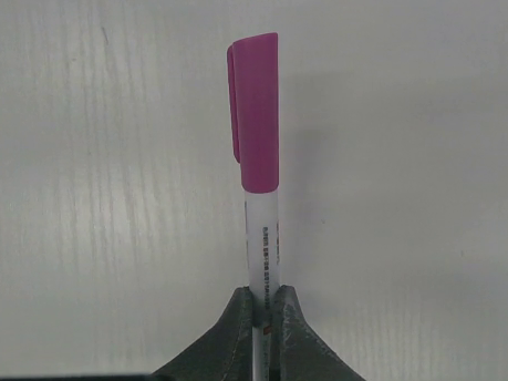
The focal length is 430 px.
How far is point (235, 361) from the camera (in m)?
0.085
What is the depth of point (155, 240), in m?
0.169
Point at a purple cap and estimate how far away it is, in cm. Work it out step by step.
Position in the image: (252, 58)
Opposite edges: (252, 37), (255, 192)
Apparent size = sqrt((255 - 252)^2 + (192 - 37)^2) = 155 px
Actual size ≈ 4.0 cm
Distance from the camera = focal length * actual size / apparent size = 430 * 4.0 / 155 = 11.1 cm
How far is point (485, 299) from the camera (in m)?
0.182
